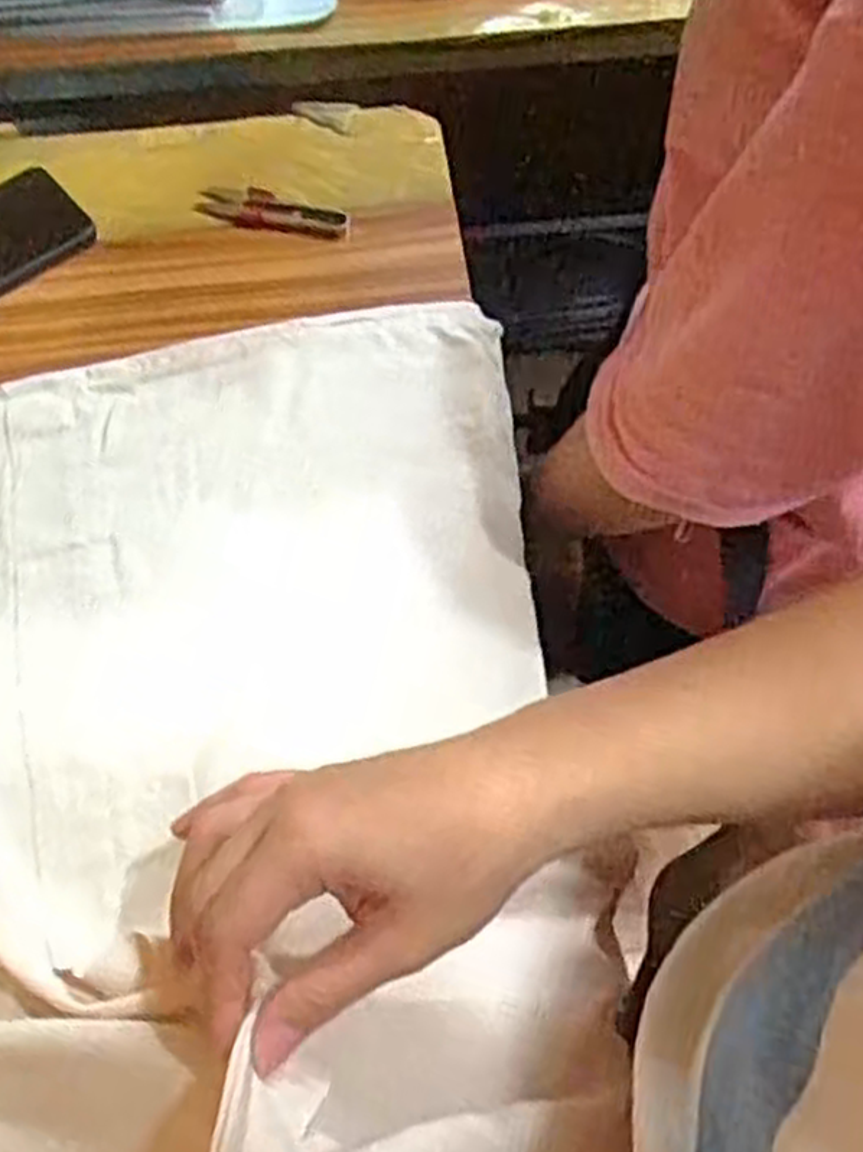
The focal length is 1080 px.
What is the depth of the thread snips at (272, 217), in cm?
71.8
